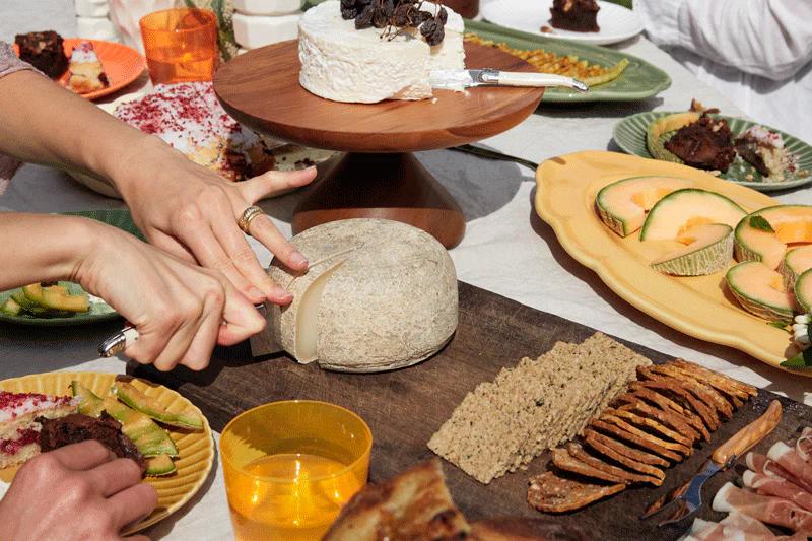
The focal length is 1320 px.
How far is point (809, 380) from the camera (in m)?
1.10
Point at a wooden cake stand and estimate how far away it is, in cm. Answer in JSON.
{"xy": [373, 135], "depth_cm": 113.4}
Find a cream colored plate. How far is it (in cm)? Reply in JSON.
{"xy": [633, 255], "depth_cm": 122.1}
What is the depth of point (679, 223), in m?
1.25
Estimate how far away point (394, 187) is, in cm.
123.1
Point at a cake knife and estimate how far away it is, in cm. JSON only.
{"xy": [499, 79], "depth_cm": 122.2}
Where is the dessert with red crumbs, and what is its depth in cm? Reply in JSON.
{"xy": [199, 129], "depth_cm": 134.7}
